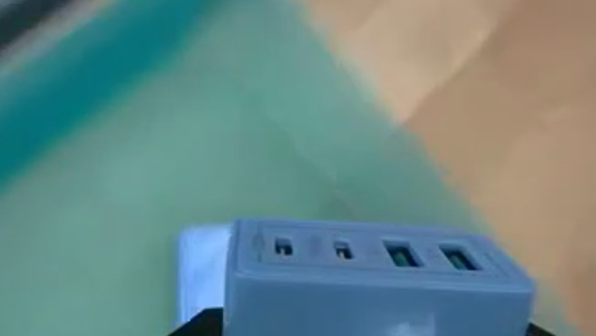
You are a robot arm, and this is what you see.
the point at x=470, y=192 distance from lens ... 0.280m
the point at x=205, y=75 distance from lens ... 0.268m
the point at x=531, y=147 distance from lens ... 0.293m
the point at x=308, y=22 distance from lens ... 0.286m
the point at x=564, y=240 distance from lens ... 0.282m
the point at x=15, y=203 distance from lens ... 0.238m
